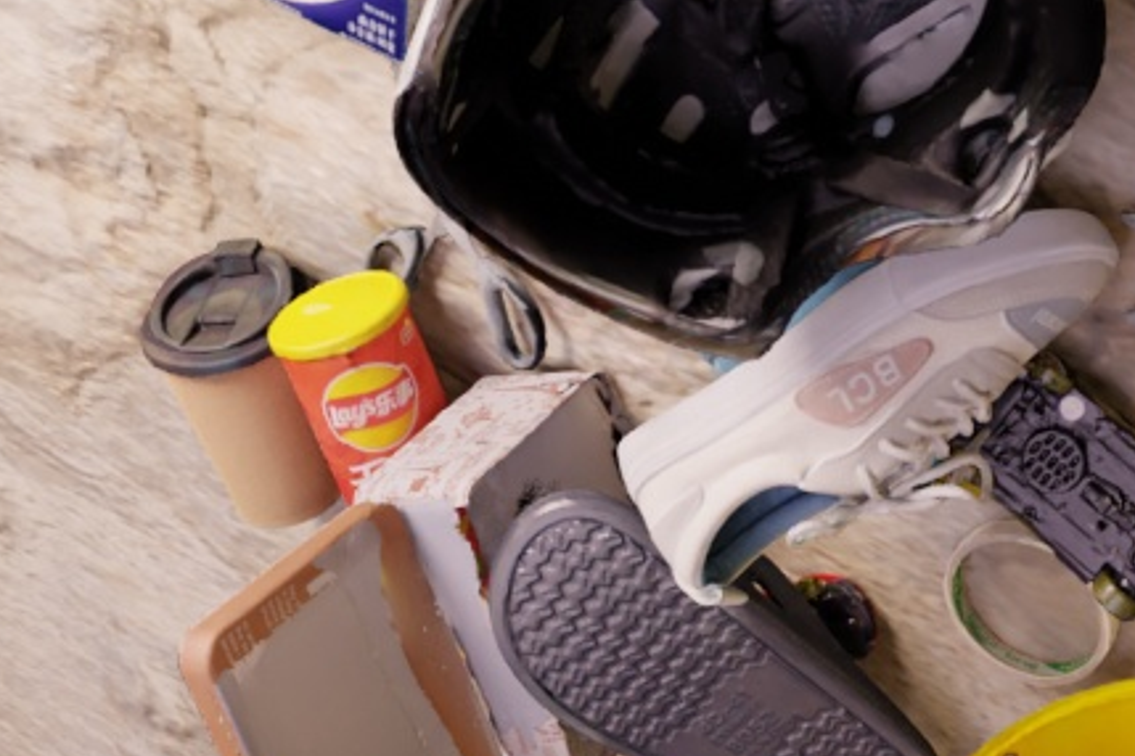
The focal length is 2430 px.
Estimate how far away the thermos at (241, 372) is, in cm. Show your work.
Edge pixels: (223, 241), (265, 528)
True size parallel to the image plane ≈ 15.4 cm
Size in pixels = √((265 - 223)² + (528 - 241)²) = 290 px
Distance = focal length · true size / size in pixels = 2430 · 15.4 / 290 = 129.0 cm
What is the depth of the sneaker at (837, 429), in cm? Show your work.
Edge pixels: (650, 537), (1115, 240)
True size parallel to the image plane ≈ 23.4 cm
Size in pixels = √((1115 - 650)² + (537 - 240)²) = 552 px
Distance = focal length · true size / size in pixels = 2430 · 23.4 / 552 = 103.0 cm
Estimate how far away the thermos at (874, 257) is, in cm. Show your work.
Edge pixels: (702, 353), (1036, 180)
True size parallel to the image plane ≈ 16.4 cm
Size in pixels = √((1036 - 702)² + (353 - 180)²) = 376 px
Distance = focal length · true size / size in pixels = 2430 · 16.4 / 376 = 106.0 cm
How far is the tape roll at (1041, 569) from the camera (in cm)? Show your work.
Edge pixels: (959, 542), (1092, 676)
True size parallel to the image plane ≈ 8.9 cm
Size in pixels = √((1092 - 959)² + (676 - 542)²) = 189 px
Distance = focal length · true size / size in pixels = 2430 · 8.9 / 189 = 114.4 cm
